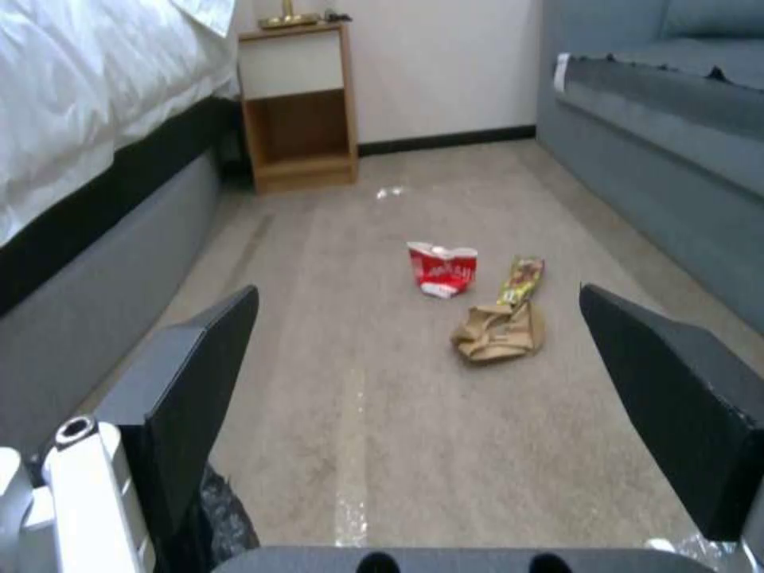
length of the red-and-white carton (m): 0.15
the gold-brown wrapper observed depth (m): 0.87
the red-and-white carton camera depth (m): 0.89
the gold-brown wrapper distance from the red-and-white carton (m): 0.18
